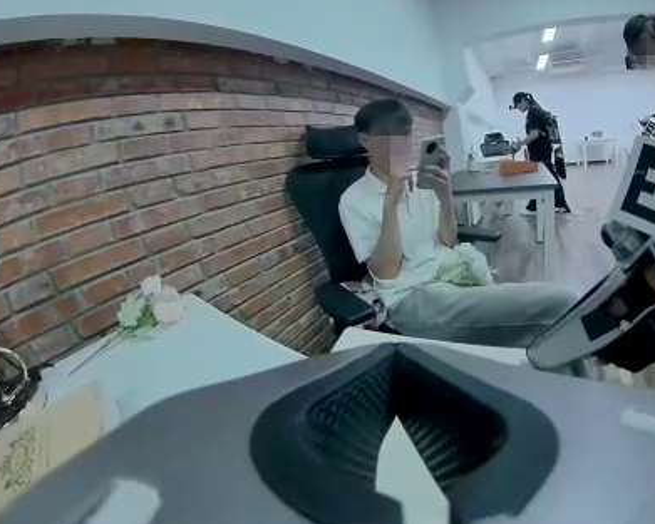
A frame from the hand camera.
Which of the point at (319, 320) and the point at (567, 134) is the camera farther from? the point at (567, 134)
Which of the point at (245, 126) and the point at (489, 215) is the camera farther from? the point at (489, 215)
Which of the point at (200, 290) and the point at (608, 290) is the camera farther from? the point at (200, 290)
